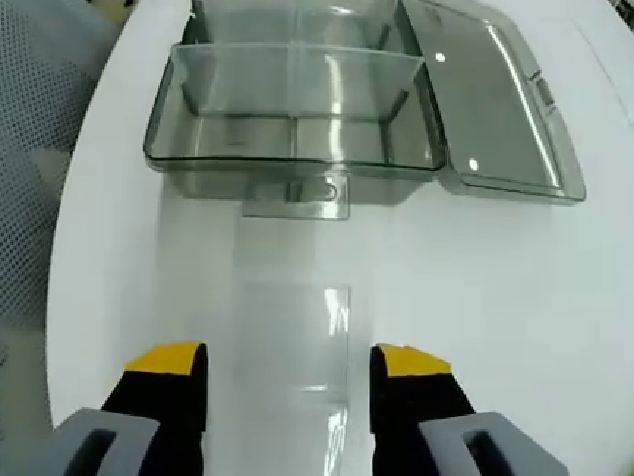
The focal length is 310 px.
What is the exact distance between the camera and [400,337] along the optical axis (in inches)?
5.46

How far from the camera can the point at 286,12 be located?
174 millimetres

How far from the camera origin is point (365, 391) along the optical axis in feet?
0.43

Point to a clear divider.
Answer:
[314,317]

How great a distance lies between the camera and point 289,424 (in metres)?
0.12

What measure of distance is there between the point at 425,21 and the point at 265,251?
174mm

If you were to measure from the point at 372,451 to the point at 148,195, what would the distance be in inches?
6.72

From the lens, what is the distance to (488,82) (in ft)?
0.51

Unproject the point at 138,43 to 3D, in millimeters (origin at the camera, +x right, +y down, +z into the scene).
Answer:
(-126, -137, 162)

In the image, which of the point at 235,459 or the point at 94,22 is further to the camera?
the point at 94,22

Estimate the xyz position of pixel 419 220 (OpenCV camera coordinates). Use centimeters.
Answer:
(5.2, -0.8, 15.3)

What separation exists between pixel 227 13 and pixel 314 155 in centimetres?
10.3

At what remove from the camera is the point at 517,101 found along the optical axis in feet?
0.51

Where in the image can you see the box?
(289,151)

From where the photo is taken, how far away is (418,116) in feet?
0.42

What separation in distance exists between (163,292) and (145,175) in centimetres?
6.2

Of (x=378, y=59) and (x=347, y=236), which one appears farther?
(x=347, y=236)

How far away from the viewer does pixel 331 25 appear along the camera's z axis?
17.7 cm
